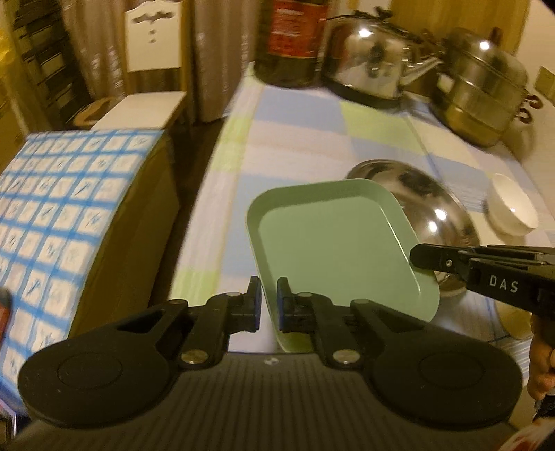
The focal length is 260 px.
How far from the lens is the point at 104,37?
3.755ft

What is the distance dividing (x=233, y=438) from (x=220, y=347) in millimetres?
31

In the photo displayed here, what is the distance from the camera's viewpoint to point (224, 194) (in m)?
0.31

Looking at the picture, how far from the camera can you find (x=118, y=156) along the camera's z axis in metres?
0.75

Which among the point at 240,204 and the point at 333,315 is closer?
the point at 333,315

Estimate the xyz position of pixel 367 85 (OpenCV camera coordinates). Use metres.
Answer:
(0.216, -0.302, 0.498)

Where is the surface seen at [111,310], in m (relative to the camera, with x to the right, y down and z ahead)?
(-0.460, 0.262, 0.616)

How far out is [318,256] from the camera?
7.30 inches

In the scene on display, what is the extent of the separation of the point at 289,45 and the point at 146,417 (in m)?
0.58

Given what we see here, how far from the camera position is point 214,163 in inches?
13.58

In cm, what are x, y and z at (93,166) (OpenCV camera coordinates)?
(-60.2, -18.2, 71.6)

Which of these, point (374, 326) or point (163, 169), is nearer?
point (374, 326)

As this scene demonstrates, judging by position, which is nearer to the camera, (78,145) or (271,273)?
(271,273)

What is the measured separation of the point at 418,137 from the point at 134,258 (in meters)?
0.88

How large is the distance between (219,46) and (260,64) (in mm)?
1057

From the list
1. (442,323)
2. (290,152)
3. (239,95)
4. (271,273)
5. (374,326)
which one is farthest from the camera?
(239,95)

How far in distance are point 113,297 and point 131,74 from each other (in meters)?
1.25

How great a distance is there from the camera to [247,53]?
133.3cm

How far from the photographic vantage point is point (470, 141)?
0.50 meters

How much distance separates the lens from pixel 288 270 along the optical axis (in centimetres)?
17.8

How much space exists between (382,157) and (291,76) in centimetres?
27.5

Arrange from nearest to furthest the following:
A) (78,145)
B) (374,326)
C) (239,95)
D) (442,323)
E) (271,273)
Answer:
(374,326) → (271,273) → (442,323) → (239,95) → (78,145)

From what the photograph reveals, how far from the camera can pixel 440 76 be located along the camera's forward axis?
0.48m
